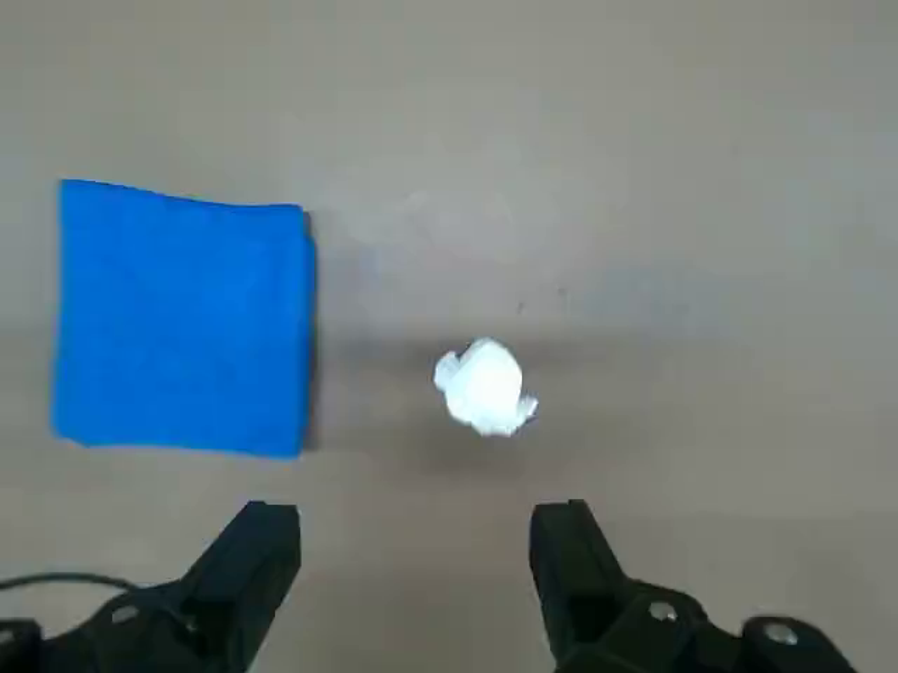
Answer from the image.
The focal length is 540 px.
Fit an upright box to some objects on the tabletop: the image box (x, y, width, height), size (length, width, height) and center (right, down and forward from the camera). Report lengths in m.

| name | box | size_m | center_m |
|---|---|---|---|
| blue folded cloth | [52, 179, 262, 278] | [0.181, 0.177, 0.038] | [-0.187, -0.011, 0.399] |

